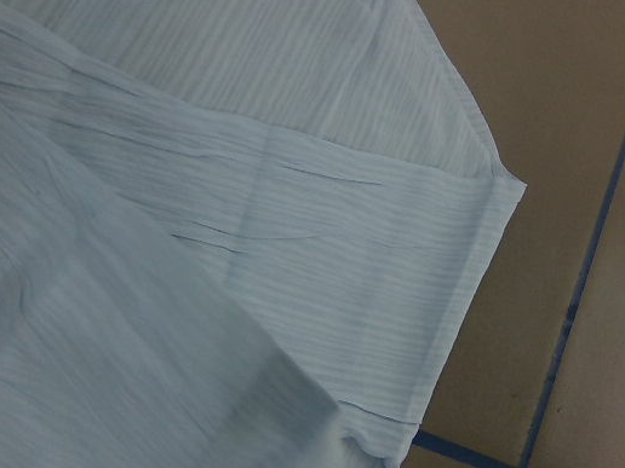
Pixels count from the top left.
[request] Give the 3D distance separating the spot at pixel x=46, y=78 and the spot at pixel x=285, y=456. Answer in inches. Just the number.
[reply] 8.1
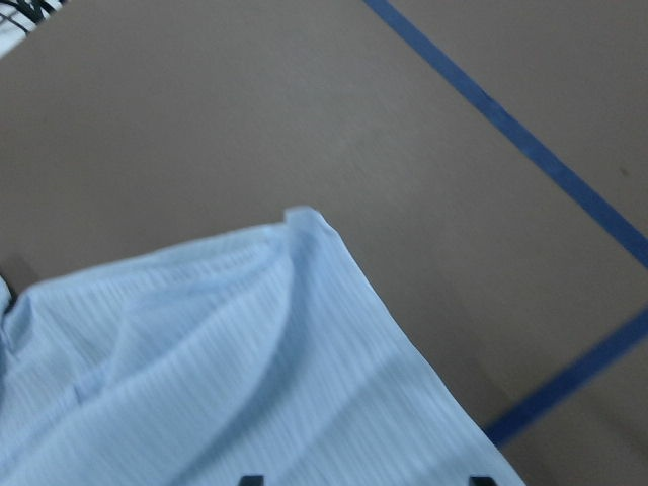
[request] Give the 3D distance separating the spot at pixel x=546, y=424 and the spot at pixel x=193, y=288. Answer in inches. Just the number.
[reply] 7.2
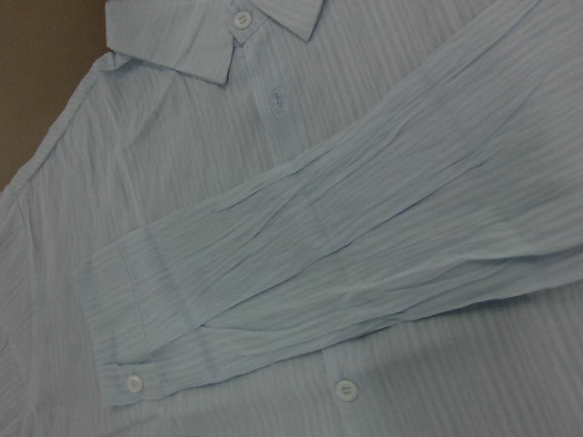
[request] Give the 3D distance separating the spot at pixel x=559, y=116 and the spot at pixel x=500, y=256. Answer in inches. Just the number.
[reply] 3.1
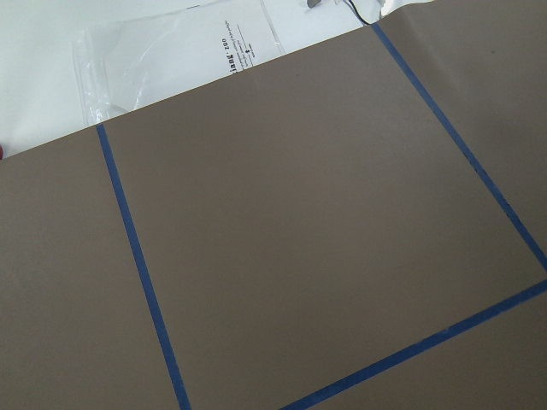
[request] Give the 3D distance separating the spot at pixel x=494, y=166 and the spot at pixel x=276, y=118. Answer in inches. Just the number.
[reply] 10.5
